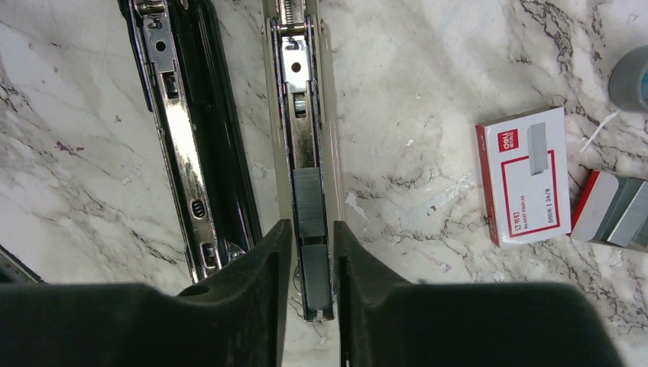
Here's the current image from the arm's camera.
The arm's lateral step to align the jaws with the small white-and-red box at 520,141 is 10.2 centimetres right.
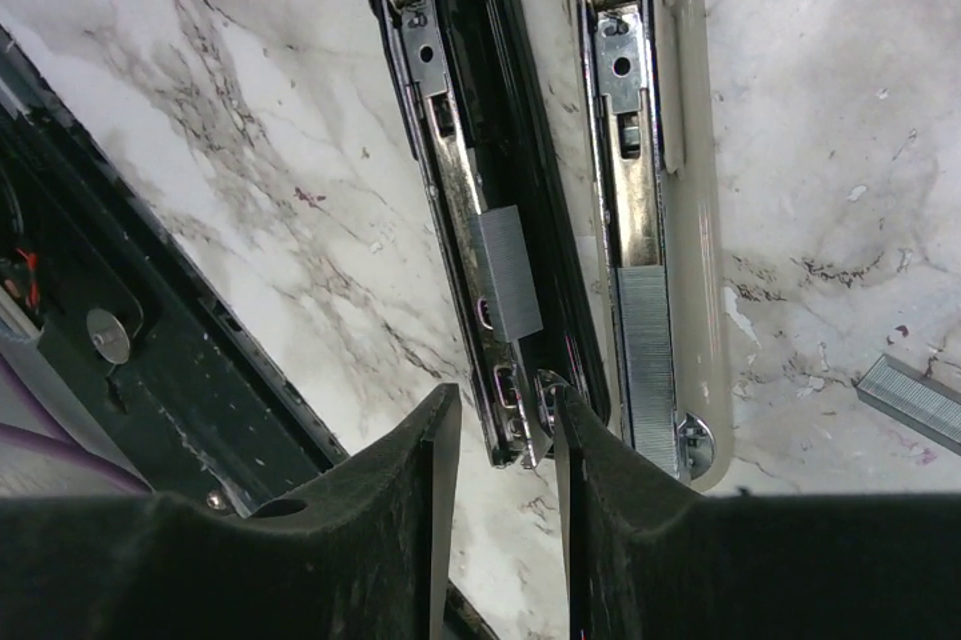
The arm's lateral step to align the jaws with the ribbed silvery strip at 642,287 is 3.4 centimetres right.
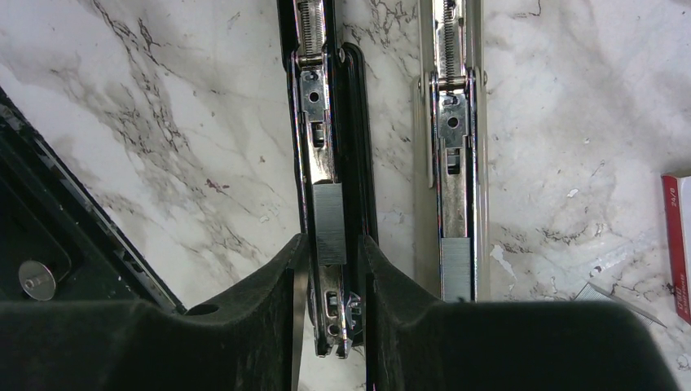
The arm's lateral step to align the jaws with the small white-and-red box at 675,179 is 14.0 centimetres right.
